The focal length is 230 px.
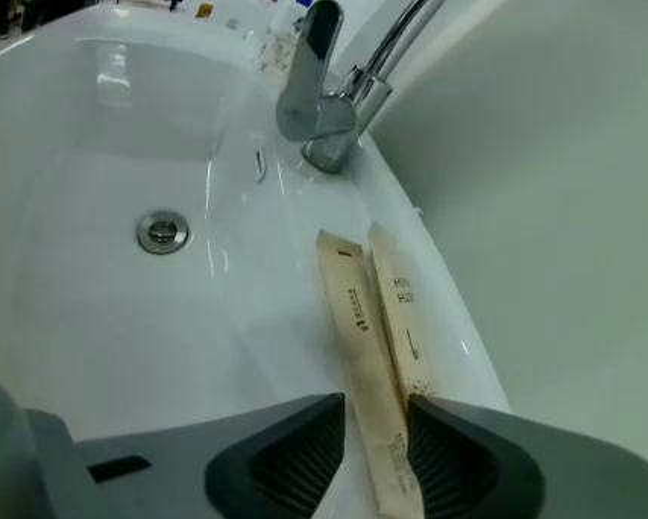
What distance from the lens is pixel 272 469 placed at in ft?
0.171

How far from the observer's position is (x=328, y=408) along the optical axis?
8.3 centimetres

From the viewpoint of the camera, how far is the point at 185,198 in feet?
1.034

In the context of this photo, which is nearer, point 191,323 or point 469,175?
point 191,323

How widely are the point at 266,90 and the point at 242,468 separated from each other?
41.3 centimetres

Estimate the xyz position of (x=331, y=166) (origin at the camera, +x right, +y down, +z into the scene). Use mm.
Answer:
(6, -99, 241)

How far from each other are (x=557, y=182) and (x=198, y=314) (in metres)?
0.465

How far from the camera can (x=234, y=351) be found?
211 millimetres

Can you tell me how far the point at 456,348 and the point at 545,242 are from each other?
0.218 meters

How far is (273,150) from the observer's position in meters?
0.238

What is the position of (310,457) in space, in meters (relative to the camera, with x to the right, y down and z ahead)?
(-0.009, 0.073, 0.069)

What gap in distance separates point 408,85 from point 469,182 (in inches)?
10.98

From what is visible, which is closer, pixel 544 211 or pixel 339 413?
pixel 339 413

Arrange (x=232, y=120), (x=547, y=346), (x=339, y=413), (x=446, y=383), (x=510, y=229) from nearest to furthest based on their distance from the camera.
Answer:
(x=339, y=413), (x=446, y=383), (x=547, y=346), (x=510, y=229), (x=232, y=120)

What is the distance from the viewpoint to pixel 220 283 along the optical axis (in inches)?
9.98

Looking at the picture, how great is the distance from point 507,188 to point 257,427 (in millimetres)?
381

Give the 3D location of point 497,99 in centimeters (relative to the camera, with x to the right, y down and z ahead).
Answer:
(25.9, -27.1, 26.7)

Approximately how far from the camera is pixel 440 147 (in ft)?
1.162

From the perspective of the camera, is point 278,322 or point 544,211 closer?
point 278,322

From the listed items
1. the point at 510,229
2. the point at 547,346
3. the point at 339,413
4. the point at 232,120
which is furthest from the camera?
the point at 232,120

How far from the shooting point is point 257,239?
8.42 inches

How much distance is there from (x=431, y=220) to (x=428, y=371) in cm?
29.0

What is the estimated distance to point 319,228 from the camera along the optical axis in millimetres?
196
